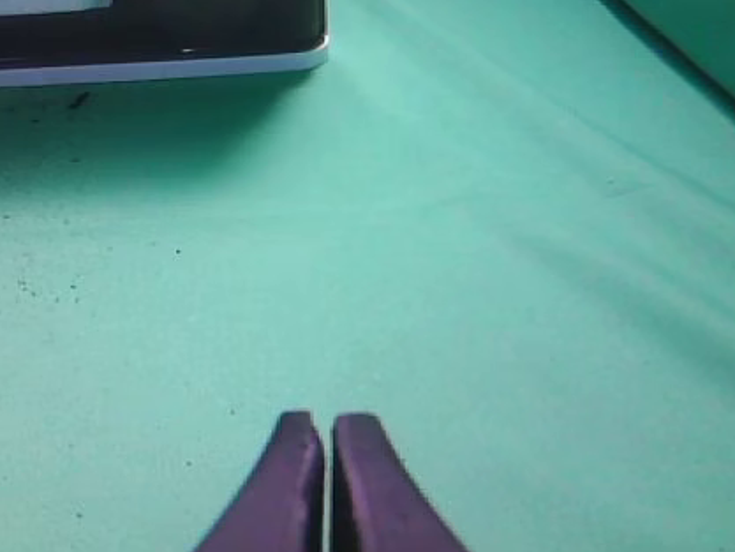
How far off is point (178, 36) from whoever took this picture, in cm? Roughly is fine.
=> 47 cm
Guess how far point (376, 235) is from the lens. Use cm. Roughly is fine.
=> 37 cm
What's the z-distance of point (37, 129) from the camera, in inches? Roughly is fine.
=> 17 in
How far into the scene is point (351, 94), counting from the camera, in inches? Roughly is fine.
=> 18 in
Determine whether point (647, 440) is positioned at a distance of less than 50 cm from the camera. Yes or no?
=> yes
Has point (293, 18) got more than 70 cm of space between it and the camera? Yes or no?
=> no
